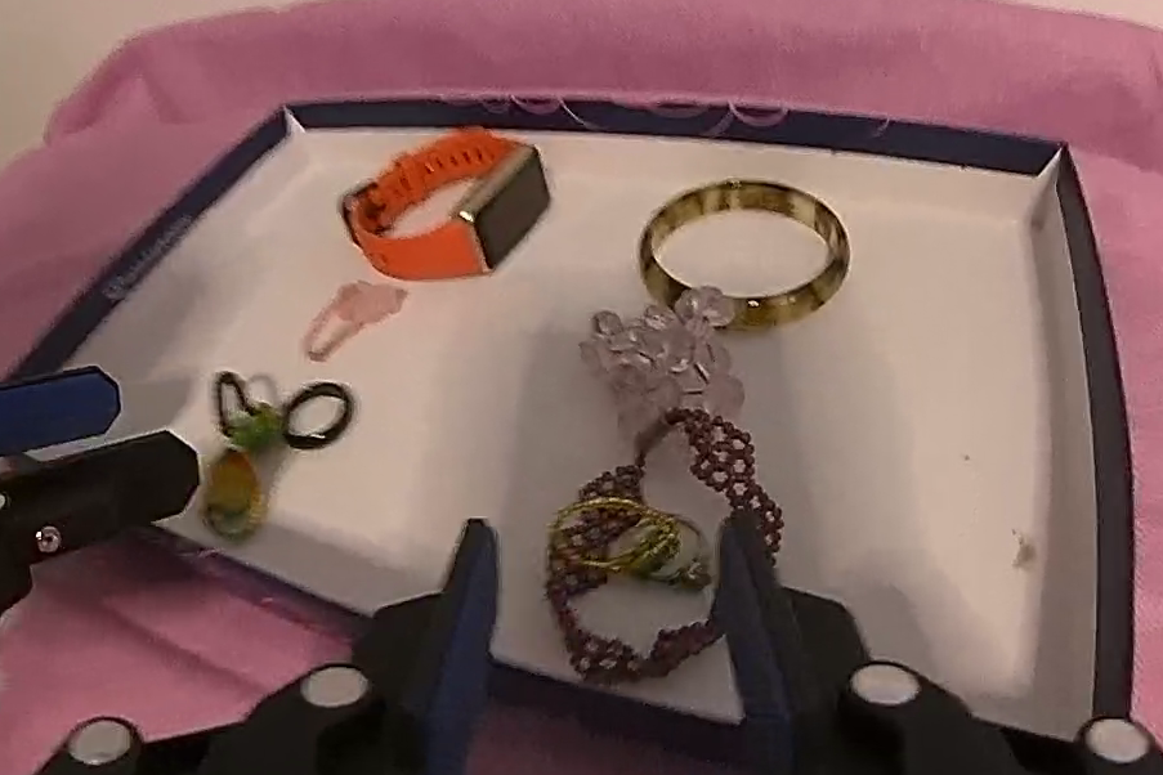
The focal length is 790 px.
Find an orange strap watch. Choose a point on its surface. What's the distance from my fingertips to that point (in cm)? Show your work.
Where the fingertips would meet: pixel (610, 563), depth ≈ 12.9 cm
Orange strap watch: pixel (509, 191), depth ≈ 24.1 cm
Ahead = object depth - fingertip depth = 24.1 - 12.9 = 11.2 cm
Right of the fingertips ≈ -3.1 cm
Down from the fingertips ≈ -8.5 cm
Straight-line distance = √(ahead² + right² + down²) = √(11.2² + (-3.1)² + (-8.5)²) = 14.4 cm
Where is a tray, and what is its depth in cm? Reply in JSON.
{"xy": [938, 429], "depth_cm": 17.9}
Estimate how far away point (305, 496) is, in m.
0.192
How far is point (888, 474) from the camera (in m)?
0.172
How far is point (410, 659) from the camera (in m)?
0.084
